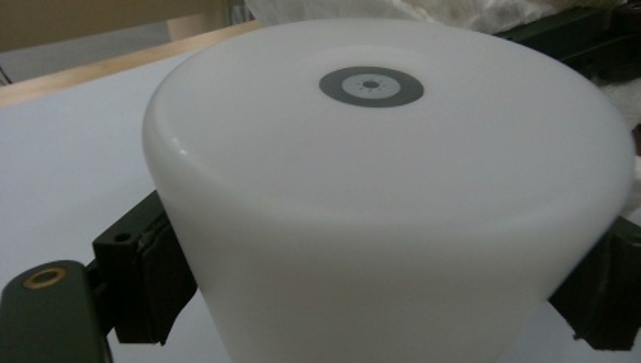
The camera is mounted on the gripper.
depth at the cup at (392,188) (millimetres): 48
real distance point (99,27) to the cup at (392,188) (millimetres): 1750
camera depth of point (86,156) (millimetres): 254
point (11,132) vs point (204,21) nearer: point (11,132)
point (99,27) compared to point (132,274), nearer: point (132,274)
